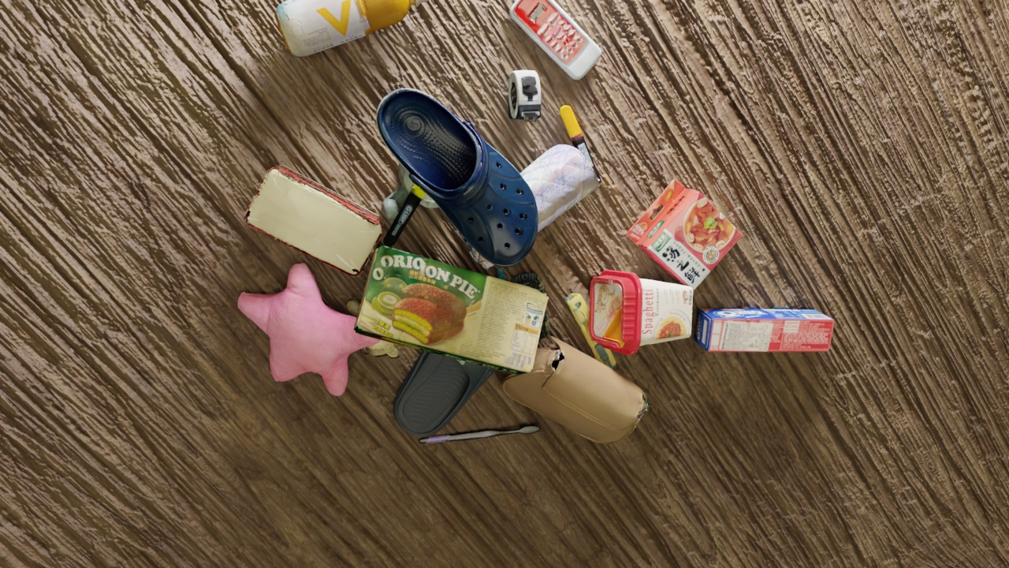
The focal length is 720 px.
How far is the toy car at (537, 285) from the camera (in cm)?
106.6
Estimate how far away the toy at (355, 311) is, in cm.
101.8
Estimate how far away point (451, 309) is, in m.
0.931
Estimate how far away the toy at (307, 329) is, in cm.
99.8
